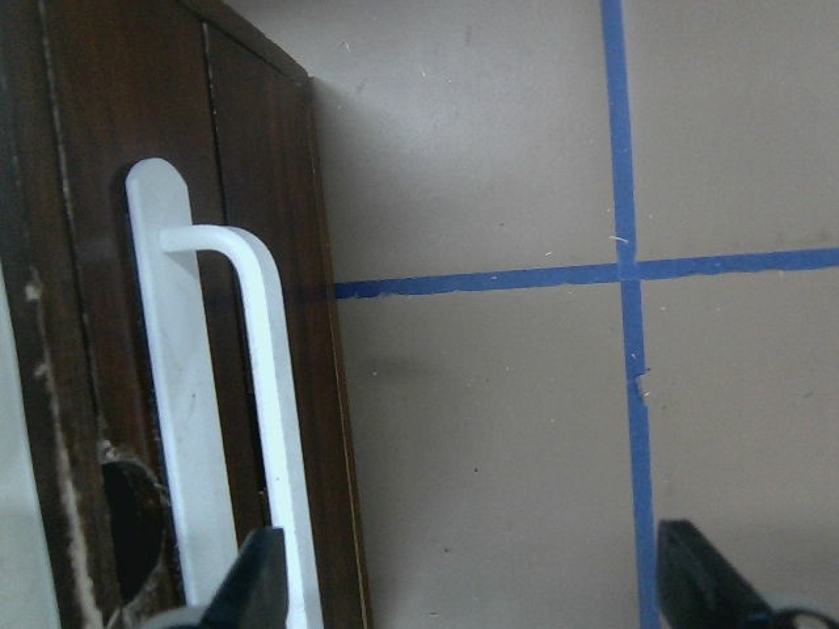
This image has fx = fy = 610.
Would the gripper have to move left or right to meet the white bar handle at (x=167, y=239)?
left
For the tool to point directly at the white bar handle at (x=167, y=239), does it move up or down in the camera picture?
up
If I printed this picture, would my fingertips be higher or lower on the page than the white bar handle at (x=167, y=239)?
Lower.
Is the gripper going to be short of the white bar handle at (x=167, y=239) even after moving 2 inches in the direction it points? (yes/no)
No.
